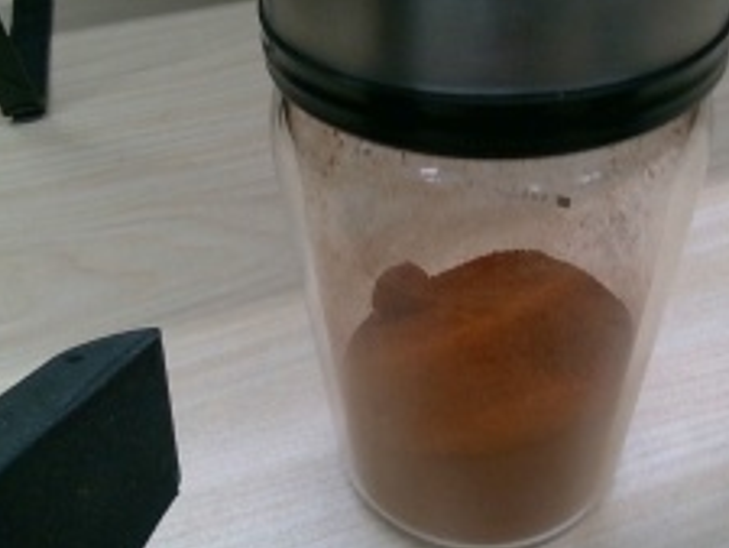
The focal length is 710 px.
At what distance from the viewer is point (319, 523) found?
0.566ft

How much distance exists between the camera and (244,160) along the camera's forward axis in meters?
0.280

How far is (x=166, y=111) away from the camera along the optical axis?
306 mm

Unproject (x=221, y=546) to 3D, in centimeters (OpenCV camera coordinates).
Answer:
(-3.4, 6.6, 17.1)

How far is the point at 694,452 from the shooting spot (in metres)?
0.174

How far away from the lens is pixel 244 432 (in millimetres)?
193

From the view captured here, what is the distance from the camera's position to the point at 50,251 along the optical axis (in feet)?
0.824

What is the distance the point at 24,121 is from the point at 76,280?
0.335ft

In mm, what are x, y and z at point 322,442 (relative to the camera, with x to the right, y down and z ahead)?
(-11, 45, 189)

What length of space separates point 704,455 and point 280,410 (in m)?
0.115

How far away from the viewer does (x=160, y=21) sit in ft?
1.185

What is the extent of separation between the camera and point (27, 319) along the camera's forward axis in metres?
0.230

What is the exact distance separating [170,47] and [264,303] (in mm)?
172

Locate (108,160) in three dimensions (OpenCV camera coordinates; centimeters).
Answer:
(-9.7, -4.3, 28.5)

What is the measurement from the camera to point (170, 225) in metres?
0.256
